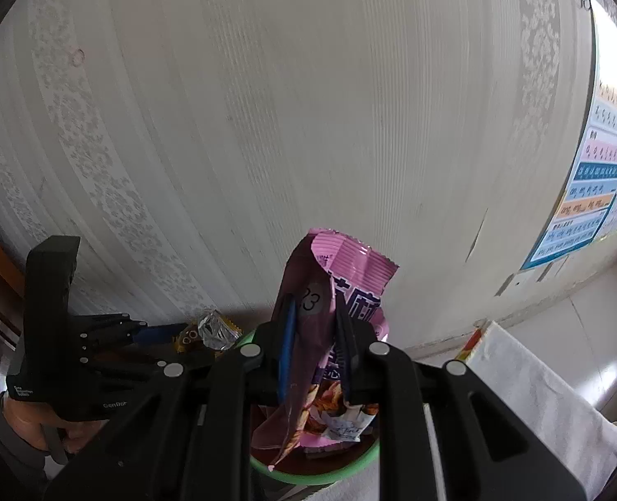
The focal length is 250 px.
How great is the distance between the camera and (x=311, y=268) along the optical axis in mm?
117

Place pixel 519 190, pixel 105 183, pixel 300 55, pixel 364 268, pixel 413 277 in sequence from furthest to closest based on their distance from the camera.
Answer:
pixel 413 277 > pixel 519 190 > pixel 105 183 > pixel 300 55 > pixel 364 268

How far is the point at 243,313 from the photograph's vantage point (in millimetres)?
437

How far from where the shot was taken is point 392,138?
21.5cm

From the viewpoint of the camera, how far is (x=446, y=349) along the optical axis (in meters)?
0.675

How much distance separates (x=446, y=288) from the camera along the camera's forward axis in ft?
1.410

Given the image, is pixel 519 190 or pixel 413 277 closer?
pixel 519 190

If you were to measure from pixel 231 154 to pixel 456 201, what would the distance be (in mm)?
268

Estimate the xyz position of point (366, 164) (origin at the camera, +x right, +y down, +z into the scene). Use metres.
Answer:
(0.057, -0.085, 0.237)

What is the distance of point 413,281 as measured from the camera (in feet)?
1.311

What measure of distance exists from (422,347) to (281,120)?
0.735 m

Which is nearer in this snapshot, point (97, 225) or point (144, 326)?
point (144, 326)

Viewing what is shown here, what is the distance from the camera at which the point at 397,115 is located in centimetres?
19.8

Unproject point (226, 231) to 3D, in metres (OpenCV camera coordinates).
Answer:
(-0.098, -0.022, 0.291)

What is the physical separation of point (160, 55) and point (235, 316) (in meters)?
0.418

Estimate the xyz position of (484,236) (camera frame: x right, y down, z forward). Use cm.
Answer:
(27.8, -1.9, 32.9)

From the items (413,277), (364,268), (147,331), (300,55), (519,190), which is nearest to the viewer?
(364,268)

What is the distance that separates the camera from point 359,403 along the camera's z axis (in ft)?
0.222

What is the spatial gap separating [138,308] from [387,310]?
0.502m

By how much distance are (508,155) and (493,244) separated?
180mm

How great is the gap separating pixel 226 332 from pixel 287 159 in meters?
0.166

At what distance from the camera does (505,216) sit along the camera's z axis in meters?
0.299

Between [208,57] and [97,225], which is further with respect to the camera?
[97,225]
